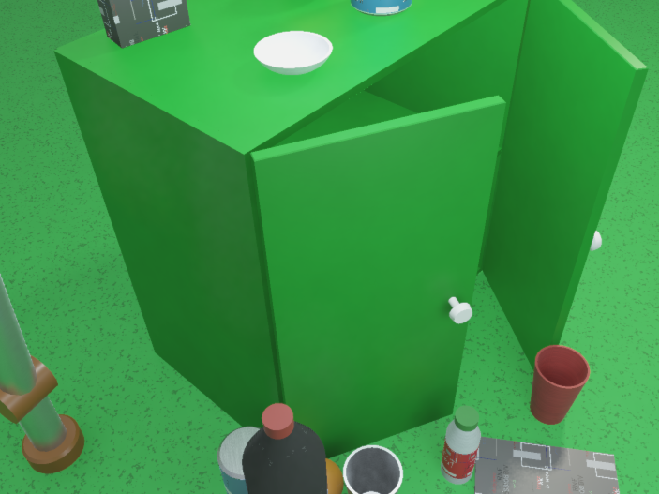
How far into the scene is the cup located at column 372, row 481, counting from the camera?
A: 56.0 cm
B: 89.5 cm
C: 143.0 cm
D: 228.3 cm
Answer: B
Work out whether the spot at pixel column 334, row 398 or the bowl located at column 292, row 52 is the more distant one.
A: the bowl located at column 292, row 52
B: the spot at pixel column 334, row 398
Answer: B
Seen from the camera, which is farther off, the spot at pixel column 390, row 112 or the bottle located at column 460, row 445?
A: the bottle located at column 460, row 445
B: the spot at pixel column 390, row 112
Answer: B
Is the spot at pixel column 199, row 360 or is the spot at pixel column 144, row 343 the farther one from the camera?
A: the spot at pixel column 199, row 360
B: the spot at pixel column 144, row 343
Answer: B
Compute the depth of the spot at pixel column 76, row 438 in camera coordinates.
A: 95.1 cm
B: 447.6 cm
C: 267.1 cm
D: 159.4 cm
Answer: A
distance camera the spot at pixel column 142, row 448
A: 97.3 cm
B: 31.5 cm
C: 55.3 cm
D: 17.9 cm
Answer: A
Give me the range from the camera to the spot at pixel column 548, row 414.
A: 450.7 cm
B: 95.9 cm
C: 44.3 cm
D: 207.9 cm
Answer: B
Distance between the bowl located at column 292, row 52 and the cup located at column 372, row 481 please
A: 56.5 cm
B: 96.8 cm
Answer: A
